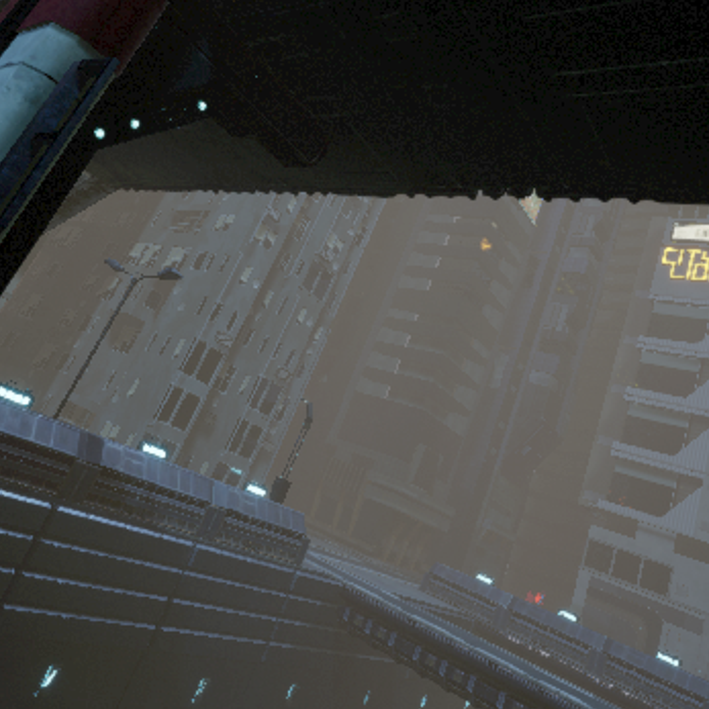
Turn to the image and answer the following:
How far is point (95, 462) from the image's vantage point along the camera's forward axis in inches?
904

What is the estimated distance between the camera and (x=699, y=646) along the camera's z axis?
5813cm

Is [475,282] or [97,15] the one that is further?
[475,282]

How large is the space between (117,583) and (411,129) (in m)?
20.1

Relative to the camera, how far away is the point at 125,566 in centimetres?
2393

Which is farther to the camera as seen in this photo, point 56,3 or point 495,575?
point 495,575

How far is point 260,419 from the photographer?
152 ft

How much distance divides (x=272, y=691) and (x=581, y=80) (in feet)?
98.8

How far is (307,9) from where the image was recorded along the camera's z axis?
7.49 metres

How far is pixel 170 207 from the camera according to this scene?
49.3 m

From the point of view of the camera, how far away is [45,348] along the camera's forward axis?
50515 mm

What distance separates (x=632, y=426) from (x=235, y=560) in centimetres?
5280

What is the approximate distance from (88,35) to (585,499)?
238ft

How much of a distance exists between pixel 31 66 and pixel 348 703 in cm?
3517

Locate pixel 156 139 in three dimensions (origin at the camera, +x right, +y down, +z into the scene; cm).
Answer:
(-407, -447, 1325)

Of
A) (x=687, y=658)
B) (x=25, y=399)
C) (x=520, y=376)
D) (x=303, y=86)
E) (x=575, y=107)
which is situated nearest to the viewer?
(x=575, y=107)

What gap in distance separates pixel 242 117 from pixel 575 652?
39354 mm

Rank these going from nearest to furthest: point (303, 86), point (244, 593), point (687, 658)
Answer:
point (303, 86) → point (244, 593) → point (687, 658)

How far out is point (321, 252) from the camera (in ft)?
155

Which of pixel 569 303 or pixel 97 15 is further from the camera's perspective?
pixel 569 303

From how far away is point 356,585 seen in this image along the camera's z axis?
3313cm

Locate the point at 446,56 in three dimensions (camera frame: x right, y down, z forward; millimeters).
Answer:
(1103, -3570, 7296)

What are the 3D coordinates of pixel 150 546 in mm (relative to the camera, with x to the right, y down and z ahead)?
(-6918, 6348, 24486)
